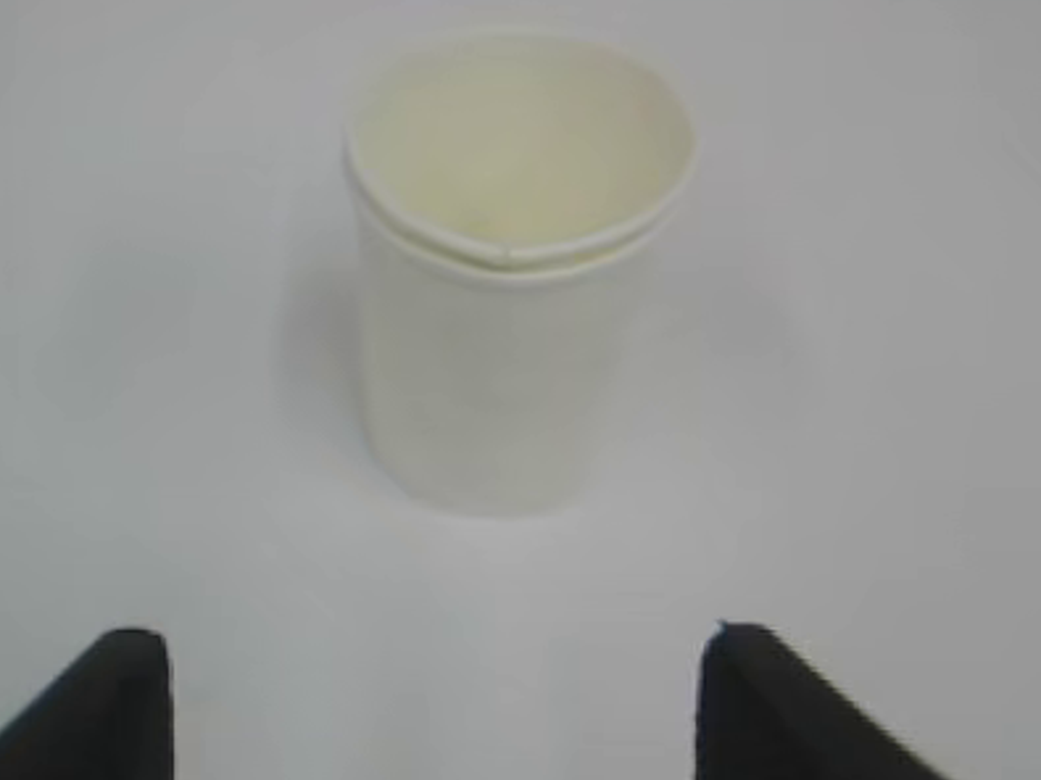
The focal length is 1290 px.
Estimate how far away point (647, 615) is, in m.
0.27
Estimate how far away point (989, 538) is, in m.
0.29
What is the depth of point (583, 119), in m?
0.28
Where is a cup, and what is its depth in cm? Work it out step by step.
Location: (520, 162)
Endpoints: (404, 485), (556, 36)
Span in pixels = √((556 - 404)² + (485 - 36)²) = 474 px
Real span ≈ 10.2 cm
Depth = focal length × real span / span in pixels = 1290 × 10.2 / 474 = 27.8 cm
